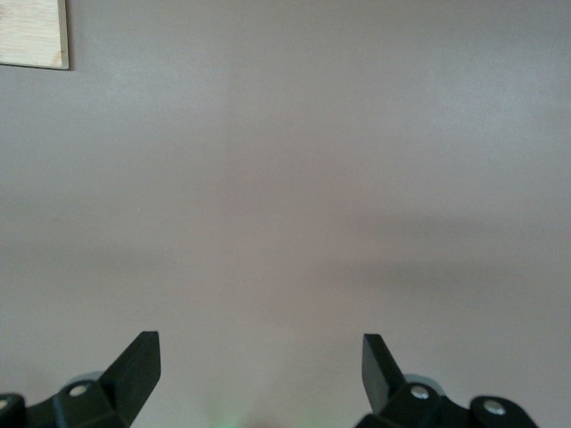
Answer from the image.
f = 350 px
how far the point at [244, 242] from the point at [244, 95]
I need it in millimetres. Tell me briefly.
Answer:
Around 231 mm, point to point.
How far is it from the point at [119, 195] over to the point at [196, 175]? I need it in millimetres. Tell me briefly.
Answer:
131 mm
Is the point at [233, 31] more distant from the camera than 800 mm? Yes or no?
Answer:
No
Checking: how far is the point at [196, 175] from my camera right now? I need it in millimetres. Tell me briefly.
Answer:
The point at [196, 175] sits about 544 mm away.
Estimate how far from the lens the point at [244, 95] is. I need it in millimetres. Tell me briefly.
Answer:
Around 515 mm.
Less than 300 mm between the lens and the point at [119, 195]? Yes or no?
Answer:
No
Say the depth of the point at [157, 49]. I need it in millimetres. Tell me briefly.
Answer:
The camera is 501 mm from the point at [157, 49].
